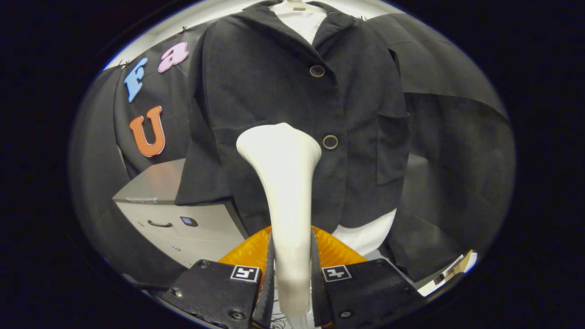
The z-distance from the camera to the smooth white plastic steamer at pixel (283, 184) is 13 cm.
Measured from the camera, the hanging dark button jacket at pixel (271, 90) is 19 cm away.
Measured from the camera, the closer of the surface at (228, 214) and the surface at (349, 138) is the surface at (349, 138).
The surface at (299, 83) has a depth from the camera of 19 cm.
